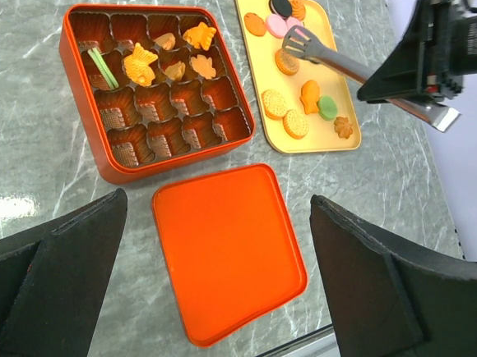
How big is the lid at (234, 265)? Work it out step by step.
Actual span ~ 18.6 cm
Edges: (207, 174), (251, 319)
Span in the image = sqrt((251 - 207)**2 + (319 - 174)**2) = 152 px
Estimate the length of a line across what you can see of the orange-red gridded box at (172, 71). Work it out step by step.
Actual span ~ 19.3 cm
Edges: (76, 103), (229, 53)
Span in the image = sqrt((229 - 76)**2 + (103 - 53)**2) = 161 px
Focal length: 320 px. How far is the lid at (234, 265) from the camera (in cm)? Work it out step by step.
Distance from the camera = focal length * actual span / span in the image = 320 * 18.6 / 152 = 39.2 cm
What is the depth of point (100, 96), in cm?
33.9
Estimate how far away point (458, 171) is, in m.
0.750
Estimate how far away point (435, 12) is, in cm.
32.5
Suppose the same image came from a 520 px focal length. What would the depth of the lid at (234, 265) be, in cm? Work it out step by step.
Distance from the camera = focal length * actual span / span in the image = 520 * 18.6 / 152 = 63.6 cm
